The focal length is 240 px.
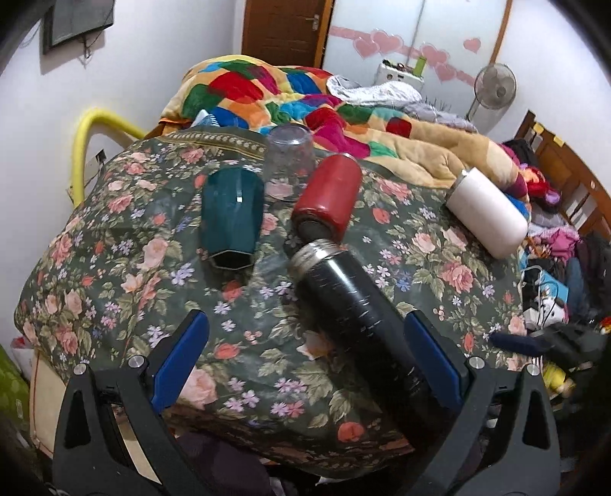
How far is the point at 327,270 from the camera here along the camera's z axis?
17.9 centimetres

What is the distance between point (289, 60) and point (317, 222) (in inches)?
105.73

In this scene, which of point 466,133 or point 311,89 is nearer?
point 466,133

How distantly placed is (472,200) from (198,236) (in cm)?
37.0

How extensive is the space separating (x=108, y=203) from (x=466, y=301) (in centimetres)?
57.2

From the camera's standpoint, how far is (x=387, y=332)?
15.4cm

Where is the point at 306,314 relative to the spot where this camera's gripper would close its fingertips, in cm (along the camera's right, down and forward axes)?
(0.1, 3.1, 8.8)

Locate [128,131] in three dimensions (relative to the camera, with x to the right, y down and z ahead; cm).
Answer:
(-99.7, -64.5, 92.0)

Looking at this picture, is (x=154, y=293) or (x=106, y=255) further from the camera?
(x=106, y=255)

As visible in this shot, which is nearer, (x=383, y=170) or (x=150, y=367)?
(x=150, y=367)

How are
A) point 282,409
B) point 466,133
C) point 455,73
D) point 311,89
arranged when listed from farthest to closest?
point 455,73 → point 311,89 → point 466,133 → point 282,409

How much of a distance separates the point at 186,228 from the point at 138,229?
98mm

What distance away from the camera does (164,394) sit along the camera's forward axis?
62mm

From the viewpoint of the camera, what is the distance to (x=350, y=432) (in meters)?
0.16

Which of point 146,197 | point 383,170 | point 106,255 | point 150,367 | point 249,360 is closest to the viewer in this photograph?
point 150,367

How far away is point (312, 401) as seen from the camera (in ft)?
0.56

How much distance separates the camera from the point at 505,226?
0.790 ft

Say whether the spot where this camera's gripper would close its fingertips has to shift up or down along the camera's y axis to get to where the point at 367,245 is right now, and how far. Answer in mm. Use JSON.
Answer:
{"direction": "up", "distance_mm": 35}

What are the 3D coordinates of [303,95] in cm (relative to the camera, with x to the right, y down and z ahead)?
(-1.0, -56.7, 75.6)

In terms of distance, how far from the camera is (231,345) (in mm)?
191

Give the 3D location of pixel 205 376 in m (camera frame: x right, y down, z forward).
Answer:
(-0.089, 0.115, 0.171)

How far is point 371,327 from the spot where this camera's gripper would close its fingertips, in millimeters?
59

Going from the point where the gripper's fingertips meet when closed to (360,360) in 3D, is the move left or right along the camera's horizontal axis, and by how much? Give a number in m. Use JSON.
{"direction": "right", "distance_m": 0.041}

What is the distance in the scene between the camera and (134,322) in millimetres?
187

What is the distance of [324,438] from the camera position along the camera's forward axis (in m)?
0.16

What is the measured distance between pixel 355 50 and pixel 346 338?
215.9cm

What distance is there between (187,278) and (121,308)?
0.14m
